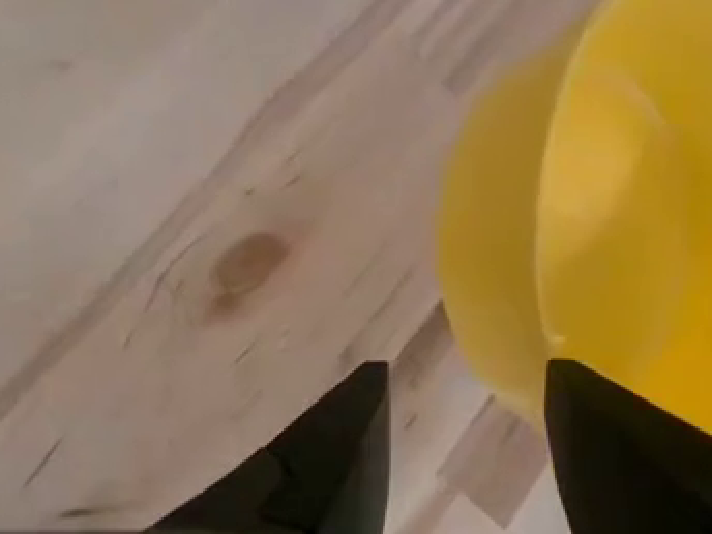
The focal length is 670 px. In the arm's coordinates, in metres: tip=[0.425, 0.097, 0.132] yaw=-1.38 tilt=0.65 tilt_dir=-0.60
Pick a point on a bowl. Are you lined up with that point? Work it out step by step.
Bowl: pixel (648, 208)
Where the gripper would land if lowered straight down: (253, 355)
Offset right in the image: about 0.084 m
Offset up in the image: about 0.043 m
Image right, in the arm's axes = (cos(yaw), sin(yaw)) = (cos(-1.38), sin(-1.38)) = (0.190, -0.982)
Image up, in the arm's axes = (-sin(yaw), cos(yaw)) = (0.982, 0.190)
Move = offset right * image right + offset up * image up = 0.084 * (0.190, -0.982) + 0.043 * (0.982, 0.190) = (0.058, -0.074) m
Goal = tip + move = (0.425, 0.097) + (0.058, -0.074) = (0.483, 0.023) m
Length of the move = sqrt(0.058^2 + (-0.074)^2) = 0.094 m
Lined up (within 0.02 m)? 0.094 >= 0.02, so no
